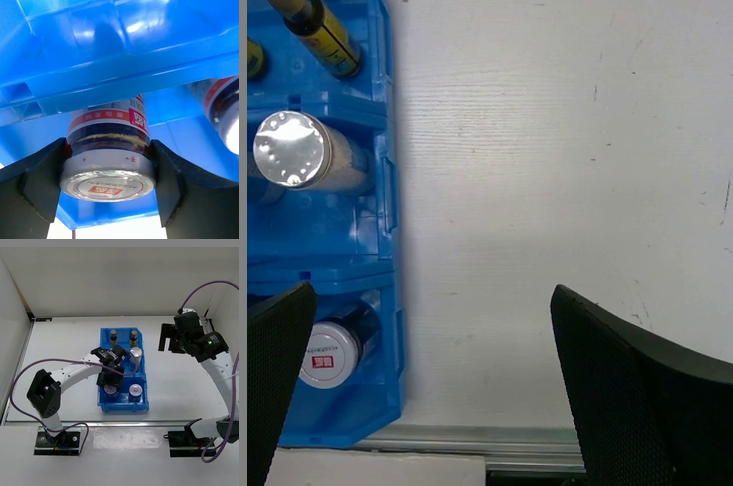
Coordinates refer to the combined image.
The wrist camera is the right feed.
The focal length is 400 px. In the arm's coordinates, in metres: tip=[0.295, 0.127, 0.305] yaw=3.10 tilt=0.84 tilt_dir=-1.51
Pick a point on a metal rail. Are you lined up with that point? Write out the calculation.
Metal rail: at (458, 437)
Where the gripper would land if lowered straight down: (474, 250)
Offset right in the picture ≈ -0.016 m
Offset up in the picture ≈ -0.218 m
Picture right, in the arm's axes = (cos(yaw), sin(yaw)) = (cos(3.10), sin(3.10)) = (-0.999, 0.042)
Picture up, in the arm's axes = (-sin(yaw), cos(yaw)) = (-0.042, -0.999)
Move = offset right · picture right + offset up · picture up = -0.016 · (-0.999, 0.042) + (-0.218) · (-0.042, -0.999) = (0.025, 0.217) m
Target = tip + move = (0.295, 0.127) + (0.025, 0.217) = (0.320, 0.344) m
Length of the move = √(0.025² + 0.217²) = 0.218 m
Lined up (within 0.02 m)? 0.218 ≥ 0.02, so no
